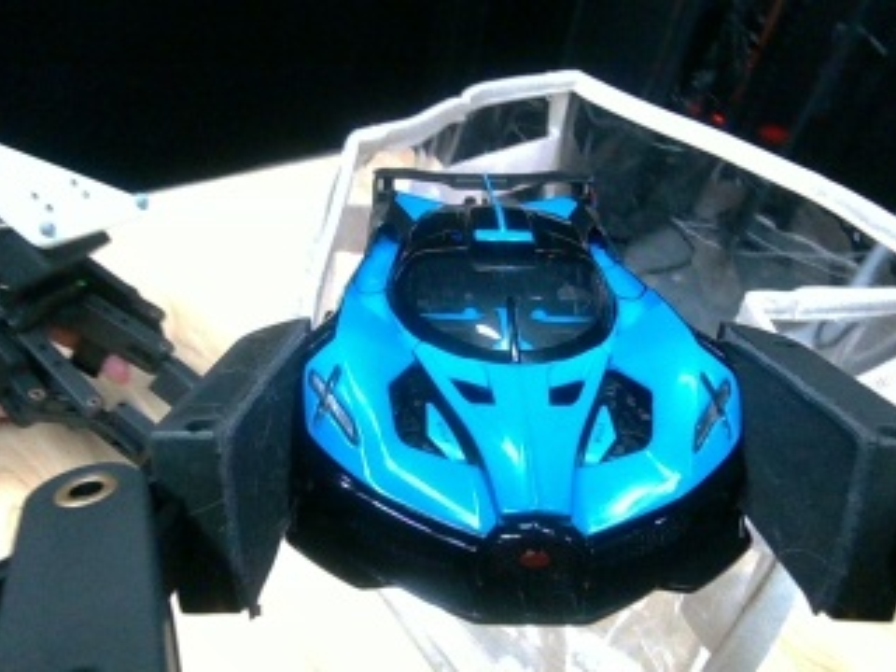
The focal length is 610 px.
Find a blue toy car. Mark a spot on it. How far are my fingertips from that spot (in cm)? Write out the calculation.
Where the fingertips would meet: at (498, 371), depth ~ 11.2 cm
Blue toy car: at (519, 469), depth ~ 7.2 cm
Forward = object depth - fingertip depth = 7.2 - 11.2 = -4.0 cm
Right of the fingertips ~ -0.1 cm
Down from the fingertips ~ 0.9 cm
Straight-line distance = sqrt(forward**2 + right**2 + down**2) = sqrt((-4.0)**2 + (-0.1)**2 + 0.9**2) = 4.1 cm
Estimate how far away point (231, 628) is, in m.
0.284
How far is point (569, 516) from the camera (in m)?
0.068
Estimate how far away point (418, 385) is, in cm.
8.2
